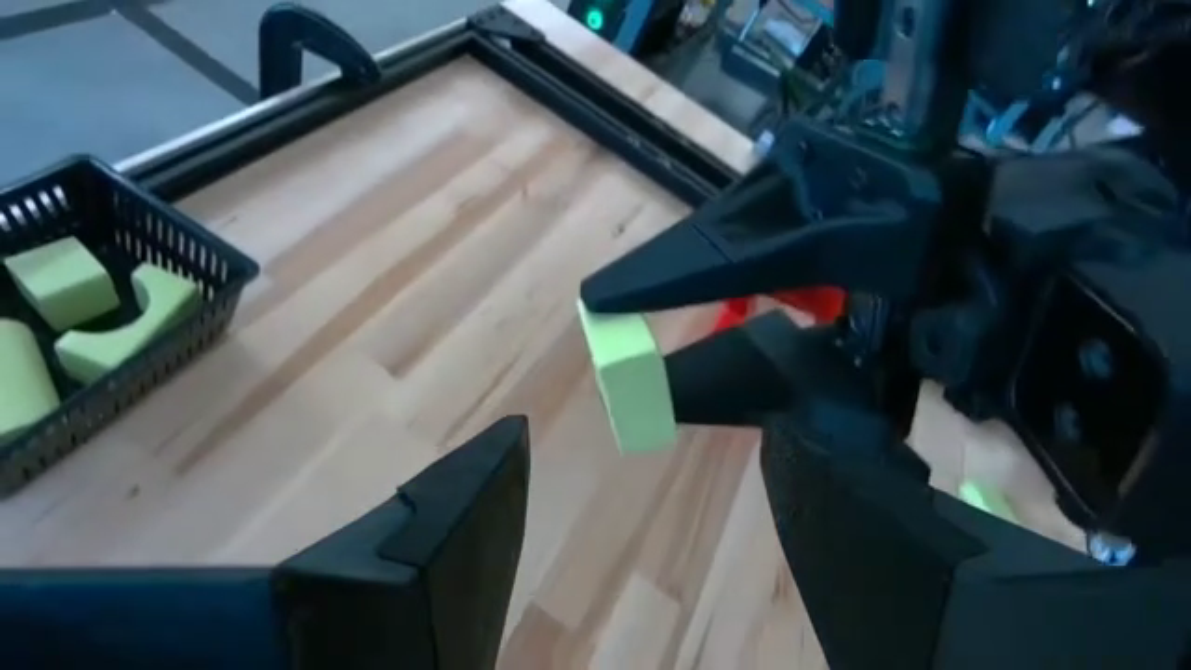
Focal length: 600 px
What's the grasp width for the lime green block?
1.6 centimetres
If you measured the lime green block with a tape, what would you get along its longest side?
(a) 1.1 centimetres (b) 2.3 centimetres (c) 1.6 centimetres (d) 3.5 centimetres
(d) 3.5 centimetres
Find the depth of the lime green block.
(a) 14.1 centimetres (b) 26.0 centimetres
(a) 14.1 centimetres
